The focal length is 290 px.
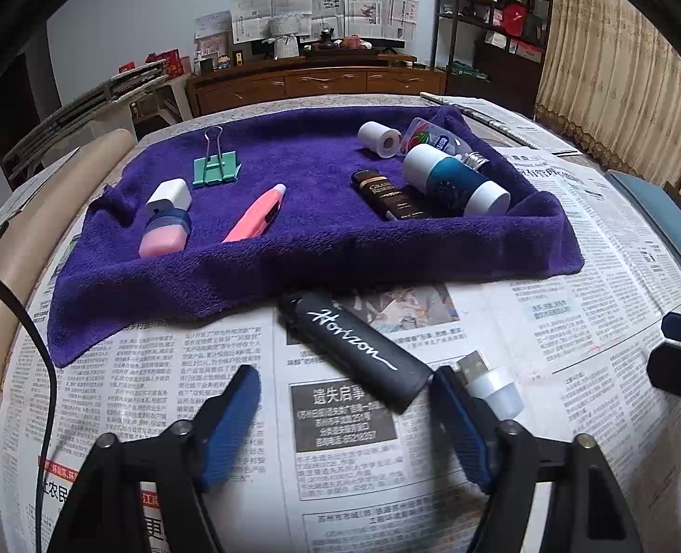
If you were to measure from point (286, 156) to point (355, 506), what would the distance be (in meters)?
0.269

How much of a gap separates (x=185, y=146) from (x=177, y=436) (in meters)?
0.289

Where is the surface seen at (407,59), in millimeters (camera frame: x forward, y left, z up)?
(1581, -469, 1570)

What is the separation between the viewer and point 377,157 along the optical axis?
9.67 inches

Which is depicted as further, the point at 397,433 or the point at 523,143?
the point at 523,143

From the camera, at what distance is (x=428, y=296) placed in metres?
0.149

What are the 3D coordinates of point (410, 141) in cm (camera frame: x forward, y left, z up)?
(22.8, -6.1, 12.1)

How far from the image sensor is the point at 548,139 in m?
0.360

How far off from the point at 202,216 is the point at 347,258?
0.130 metres

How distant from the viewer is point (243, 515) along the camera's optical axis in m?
0.079

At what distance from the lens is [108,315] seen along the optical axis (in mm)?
129

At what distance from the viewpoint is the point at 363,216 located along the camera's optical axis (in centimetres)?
18.7

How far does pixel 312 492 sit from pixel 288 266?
0.319 ft

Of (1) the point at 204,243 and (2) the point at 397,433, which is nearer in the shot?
(2) the point at 397,433

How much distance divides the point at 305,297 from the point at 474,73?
2.550m

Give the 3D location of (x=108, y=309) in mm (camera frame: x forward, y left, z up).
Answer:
(127, 137, -16)

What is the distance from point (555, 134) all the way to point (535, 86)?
1.608 ft

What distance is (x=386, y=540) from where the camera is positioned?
0.073m

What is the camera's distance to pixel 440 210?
18.5 centimetres

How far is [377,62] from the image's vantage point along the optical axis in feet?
5.276

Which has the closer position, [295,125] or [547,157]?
[295,125]

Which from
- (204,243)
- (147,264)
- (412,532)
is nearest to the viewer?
(412,532)

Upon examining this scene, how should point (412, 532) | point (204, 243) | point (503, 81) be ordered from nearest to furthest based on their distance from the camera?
point (412, 532), point (204, 243), point (503, 81)
